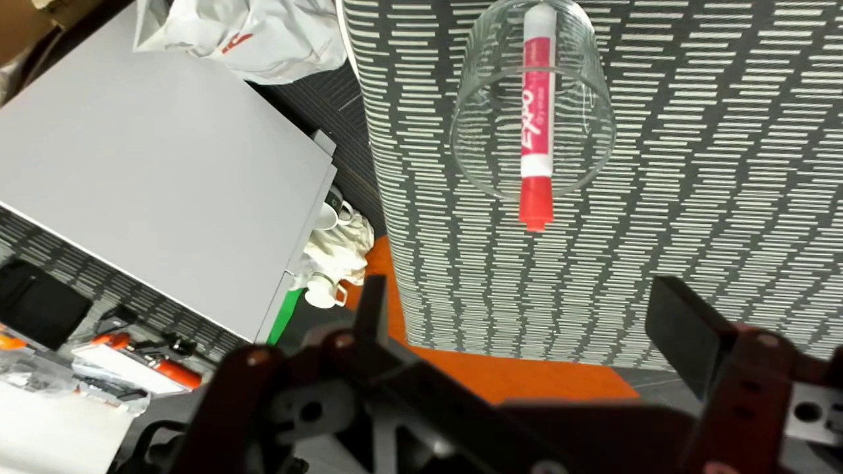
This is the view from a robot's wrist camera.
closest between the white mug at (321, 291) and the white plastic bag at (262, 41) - the white plastic bag
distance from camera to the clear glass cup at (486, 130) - 13.1 inches
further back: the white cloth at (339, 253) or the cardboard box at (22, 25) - the white cloth
